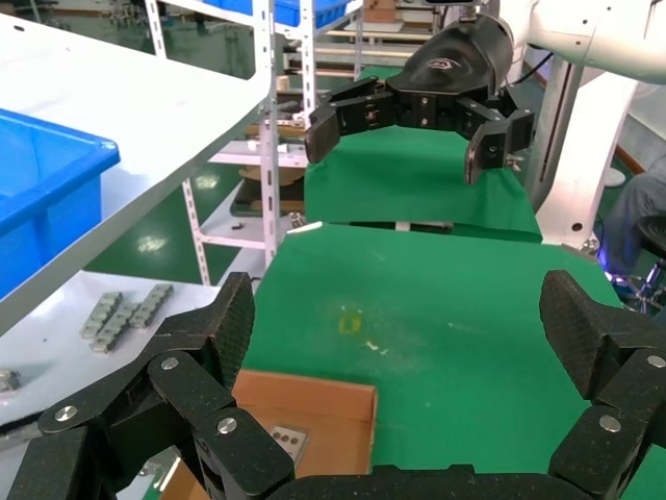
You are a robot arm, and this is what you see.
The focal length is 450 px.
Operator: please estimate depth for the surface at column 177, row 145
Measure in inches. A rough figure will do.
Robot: From where the picture was taken, the surface at column 177, row 145 is about 20 in away.
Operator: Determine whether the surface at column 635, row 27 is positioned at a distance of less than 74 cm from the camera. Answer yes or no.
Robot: Yes.
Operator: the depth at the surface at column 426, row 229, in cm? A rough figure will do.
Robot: The surface at column 426, row 229 sits 141 cm from the camera.
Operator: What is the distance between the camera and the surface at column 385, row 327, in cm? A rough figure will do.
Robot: Looking through the camera, the surface at column 385, row 327 is about 67 cm away.
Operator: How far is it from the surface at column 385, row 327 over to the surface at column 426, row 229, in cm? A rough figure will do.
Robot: The surface at column 426, row 229 lies at a distance from the surface at column 385, row 327 of about 80 cm.
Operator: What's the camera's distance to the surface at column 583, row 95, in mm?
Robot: From the viewpoint of this photo, the surface at column 583, row 95 is 1585 mm away.
